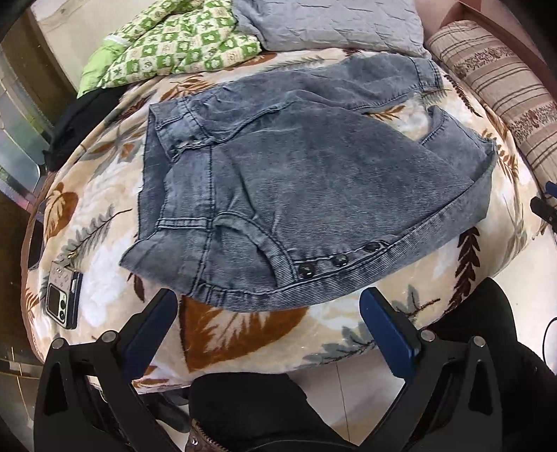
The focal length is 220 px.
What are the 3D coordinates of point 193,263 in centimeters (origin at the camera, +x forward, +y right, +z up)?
(17.1, -7.1, -3.2)

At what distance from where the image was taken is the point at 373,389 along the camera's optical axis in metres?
0.420

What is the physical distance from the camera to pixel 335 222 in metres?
0.191

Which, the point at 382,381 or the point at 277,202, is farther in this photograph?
the point at 382,381

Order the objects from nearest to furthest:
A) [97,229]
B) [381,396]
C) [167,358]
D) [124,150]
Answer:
1. [167,358]
2. [97,229]
3. [124,150]
4. [381,396]

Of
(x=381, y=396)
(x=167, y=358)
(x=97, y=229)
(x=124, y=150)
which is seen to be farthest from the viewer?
(x=381, y=396)

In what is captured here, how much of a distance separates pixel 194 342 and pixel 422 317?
0.230 meters

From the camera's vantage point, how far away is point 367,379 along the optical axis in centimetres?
44.1

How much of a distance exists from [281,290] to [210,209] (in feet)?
0.329

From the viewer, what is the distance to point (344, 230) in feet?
0.611

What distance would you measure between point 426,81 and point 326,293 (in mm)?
497

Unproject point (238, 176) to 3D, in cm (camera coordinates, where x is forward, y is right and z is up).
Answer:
(21.3, -4.0, 5.0)

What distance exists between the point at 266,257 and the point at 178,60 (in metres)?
0.502

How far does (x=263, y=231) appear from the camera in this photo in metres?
0.186

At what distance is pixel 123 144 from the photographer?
29.9cm

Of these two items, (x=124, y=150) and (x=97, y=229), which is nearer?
(x=97, y=229)

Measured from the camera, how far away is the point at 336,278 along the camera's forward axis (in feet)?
0.547

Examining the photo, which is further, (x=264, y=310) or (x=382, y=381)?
(x=382, y=381)

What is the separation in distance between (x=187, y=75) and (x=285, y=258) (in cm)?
49.9

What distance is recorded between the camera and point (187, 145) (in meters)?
0.240

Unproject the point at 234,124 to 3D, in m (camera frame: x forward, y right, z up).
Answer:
(0.264, -0.058, 0.136)

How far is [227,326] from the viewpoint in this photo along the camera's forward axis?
0.173 m

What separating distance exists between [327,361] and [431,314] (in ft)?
0.404
